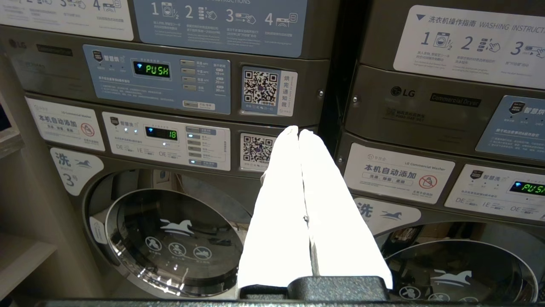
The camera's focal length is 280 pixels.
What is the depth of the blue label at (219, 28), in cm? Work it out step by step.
Real size ≈ 28.2 cm
Endpoints: (138, 28), (304, 28)
Apparent size = 304 − 138 = 166 px
Depth = focal length × real size / apparent size = 280 × 28.2 / 166 = 47.6 cm
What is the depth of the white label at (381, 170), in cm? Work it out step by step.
Real size ≈ 19.2 cm
Endpoints: (346, 164), (445, 183)
Apparent size = √((445 − 346)² + (183 − 164)²) = 101 px
Depth = focal length × real size / apparent size = 280 × 19.2 / 101 = 53.2 cm
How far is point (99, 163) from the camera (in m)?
0.667
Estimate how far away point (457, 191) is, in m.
0.551
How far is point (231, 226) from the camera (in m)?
0.730
